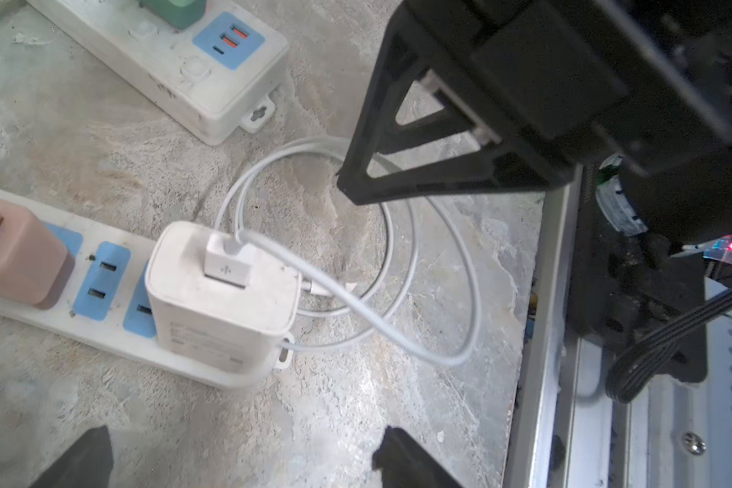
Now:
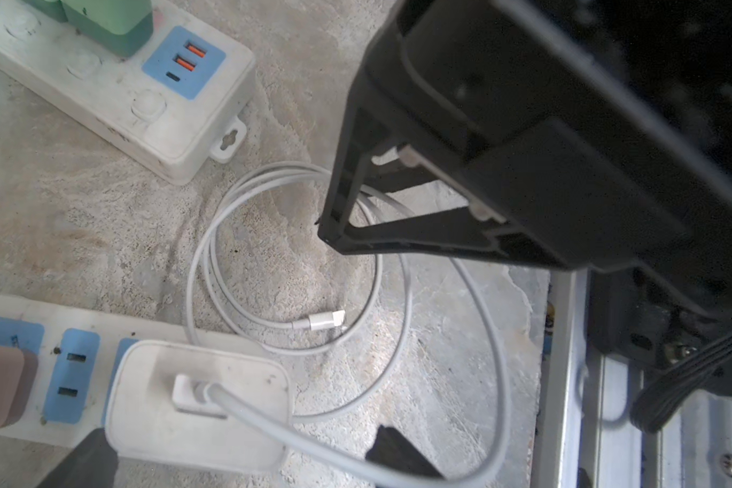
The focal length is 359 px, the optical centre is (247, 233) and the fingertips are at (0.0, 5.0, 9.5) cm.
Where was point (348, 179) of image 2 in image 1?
[374, 118]
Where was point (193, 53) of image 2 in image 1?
[237, 34]
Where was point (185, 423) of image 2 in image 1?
[210, 286]
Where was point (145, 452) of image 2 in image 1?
[175, 300]
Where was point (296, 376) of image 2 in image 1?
[302, 322]
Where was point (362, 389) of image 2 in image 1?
[361, 331]
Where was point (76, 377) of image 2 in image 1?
[105, 282]
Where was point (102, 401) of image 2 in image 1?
[127, 303]
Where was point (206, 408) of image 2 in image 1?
[229, 277]
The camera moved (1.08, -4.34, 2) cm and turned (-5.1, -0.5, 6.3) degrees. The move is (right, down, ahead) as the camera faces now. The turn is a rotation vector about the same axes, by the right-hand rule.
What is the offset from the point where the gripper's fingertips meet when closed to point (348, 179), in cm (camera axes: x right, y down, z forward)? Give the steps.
Same point in image 1: (374, 118)
Lens distortion: small
Corrected for the turn = (374, 118) rotated by (5.1, 0.5, -6.3) degrees = (366, 67)
Parallax in y = 67 - 179 = -112 px
Pixels from centre = 67 - 233 = -166 px
Depth = (focal length * move down - pixels from centre * move ahead) / parallax = (359 * (-4.34) - (-166) * 2) / (-112) = (-1558.06 - (-332)) / (-112) = -1226.06 / (-112) = 10.9 cm
Right of the camera = (x - centre x) * depth / focal length = (348 - 247) * 10.9 / 359 = 3.1 cm
Down from the camera = (y - centre y) * depth / focal length = (179 - 233) * 10.9 / 359 = -1.6 cm
Offset = (right, down, depth) - fingertips = (3.1, -1.6, 10.9) - (0.0, 5.0, 9.5) = (3.1, -6.6, 1.4) cm
If I closed now, would that point be between the fingertips? no
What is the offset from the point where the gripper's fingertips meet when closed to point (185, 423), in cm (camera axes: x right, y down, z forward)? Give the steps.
Same point in image 1: (210, 286)
Lens distortion: small
Corrected for the turn = (210, 286) rotated by (5.1, 0.5, -6.3) degrees = (218, 257)
Parallax in y = 257 - 423 = -166 px
Pixels from centre = 257 - 233 = 24 px
Depth = (focal length * move down - pixels from centre * move ahead) / parallax = (359 * (-4.34) - 24 * 2) / (-166) = (-1558.06 - 48) / (-166) = -1606.06 / (-166) = 9.7 cm
Right of the camera ~ -1.7 cm
Down from the camera ~ 4.8 cm
Offset = (right, down, depth) - fingertips = (-1.7, 4.8, 9.7) - (0.0, 5.0, 9.5) = (-1.7, -0.2, 0.2) cm
If I closed now, would that point be between the fingertips? yes
